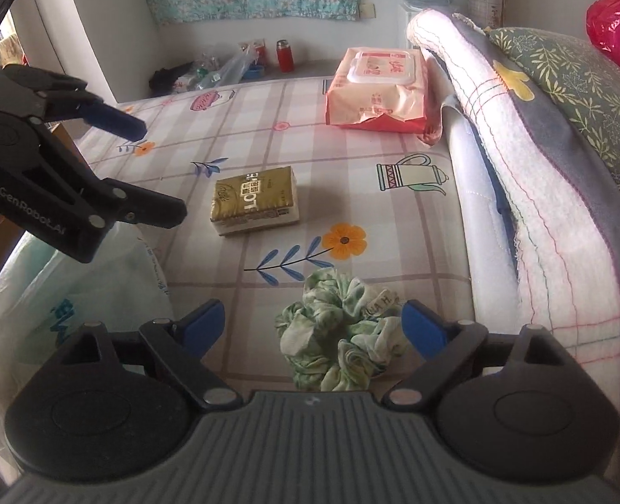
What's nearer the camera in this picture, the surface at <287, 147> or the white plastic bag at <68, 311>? The white plastic bag at <68, 311> is closest.
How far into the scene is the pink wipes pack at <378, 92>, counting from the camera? Approximately 30.4 cm.
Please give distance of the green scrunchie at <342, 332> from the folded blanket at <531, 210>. Roughly 16.0 cm in a straight line.
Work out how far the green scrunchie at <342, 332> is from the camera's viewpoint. 18.9 cm, roughly.
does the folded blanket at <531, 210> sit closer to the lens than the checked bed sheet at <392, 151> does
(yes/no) yes
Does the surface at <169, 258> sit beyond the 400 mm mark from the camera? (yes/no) no
